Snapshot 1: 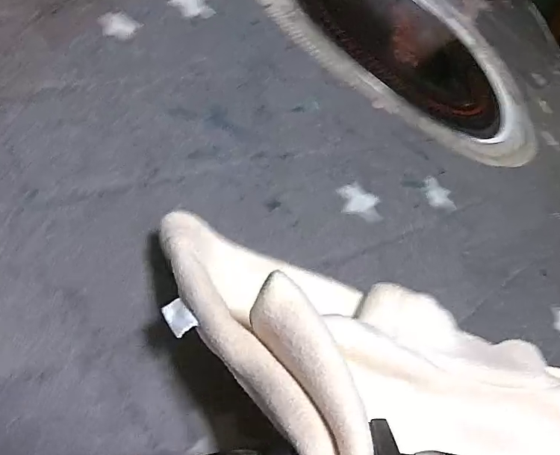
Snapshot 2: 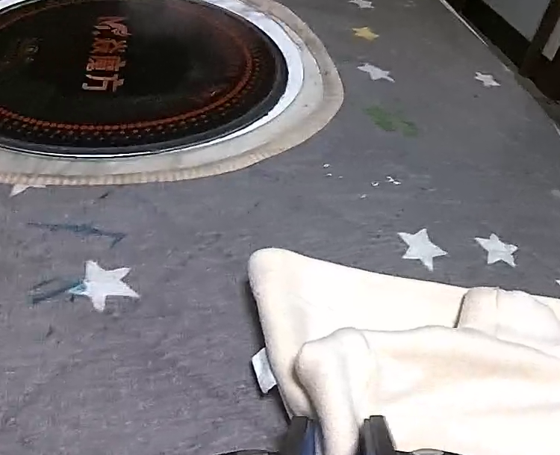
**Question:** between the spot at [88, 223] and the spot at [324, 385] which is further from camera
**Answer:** the spot at [88, 223]

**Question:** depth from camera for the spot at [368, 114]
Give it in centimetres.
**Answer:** ~33.7 cm

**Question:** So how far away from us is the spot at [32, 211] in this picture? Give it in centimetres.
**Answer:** ~22.3 cm

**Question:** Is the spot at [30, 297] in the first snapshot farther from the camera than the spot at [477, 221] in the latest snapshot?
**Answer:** no

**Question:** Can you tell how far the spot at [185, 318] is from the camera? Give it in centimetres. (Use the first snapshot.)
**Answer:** ~16.8 cm

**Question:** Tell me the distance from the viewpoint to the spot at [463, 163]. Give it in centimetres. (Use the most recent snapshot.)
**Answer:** ~32.0 cm

